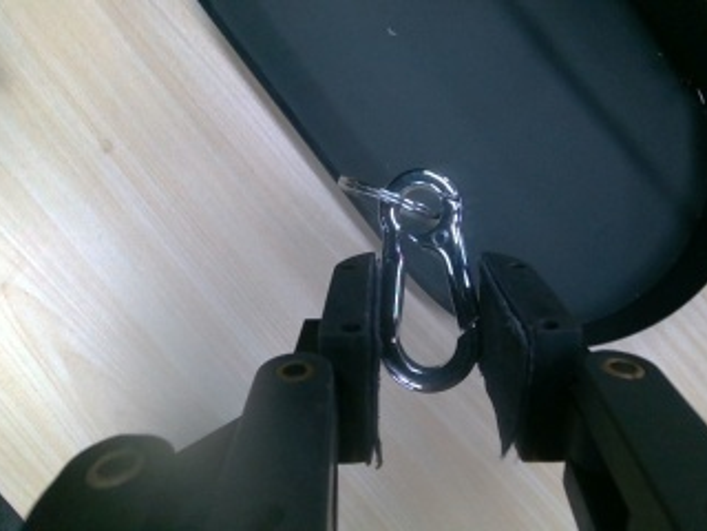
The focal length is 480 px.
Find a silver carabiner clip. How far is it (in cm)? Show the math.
Pixel: (440, 237)
Edge pixels: (397, 178), (447, 387)
Apparent size = sqrt((447 - 397)**2 + (387 - 178)**2) = 215 px
True size ~ 5.3 cm
Depth = focal length * true size / apparent size = 480 * 5.3 / 215 = 11.8 cm
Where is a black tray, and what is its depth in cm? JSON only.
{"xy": [573, 102], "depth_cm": 21.3}
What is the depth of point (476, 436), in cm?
22.8
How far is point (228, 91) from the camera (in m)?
0.22
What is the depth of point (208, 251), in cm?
22.1
